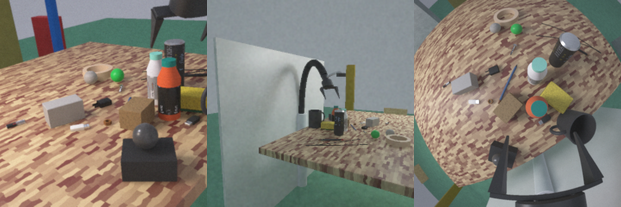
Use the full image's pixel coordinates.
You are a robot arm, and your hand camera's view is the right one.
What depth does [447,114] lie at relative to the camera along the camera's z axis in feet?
1.129

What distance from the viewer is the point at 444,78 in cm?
34.1

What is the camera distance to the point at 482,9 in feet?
1.033

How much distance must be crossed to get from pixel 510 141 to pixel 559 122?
0.176 metres

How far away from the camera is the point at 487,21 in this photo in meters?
0.313

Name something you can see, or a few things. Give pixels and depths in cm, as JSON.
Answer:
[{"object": "ball", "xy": [496, 159], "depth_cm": 24.5}, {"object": "box", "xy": [508, 107], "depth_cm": 26.7}, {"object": "pen", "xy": [507, 84], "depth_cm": 30.5}, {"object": "sponge", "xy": [556, 97], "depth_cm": 25.8}, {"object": "mug", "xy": [578, 126], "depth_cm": 27.6}, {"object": "USB stick", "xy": [544, 119], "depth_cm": 29.6}]

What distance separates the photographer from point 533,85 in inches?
11.97

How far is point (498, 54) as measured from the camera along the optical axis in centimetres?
31.3

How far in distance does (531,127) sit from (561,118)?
100 mm

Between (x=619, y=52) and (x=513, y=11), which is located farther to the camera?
(x=619, y=52)

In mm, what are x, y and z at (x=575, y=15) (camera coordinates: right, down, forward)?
(266, -428, 269)

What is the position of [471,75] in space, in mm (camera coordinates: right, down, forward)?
(-149, -88, 281)

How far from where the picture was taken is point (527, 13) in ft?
0.965

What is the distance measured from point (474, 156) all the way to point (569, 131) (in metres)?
0.366

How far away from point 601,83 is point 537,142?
339mm

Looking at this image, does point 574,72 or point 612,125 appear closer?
point 574,72

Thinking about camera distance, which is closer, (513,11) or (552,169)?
(513,11)

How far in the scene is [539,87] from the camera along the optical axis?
11.91 inches
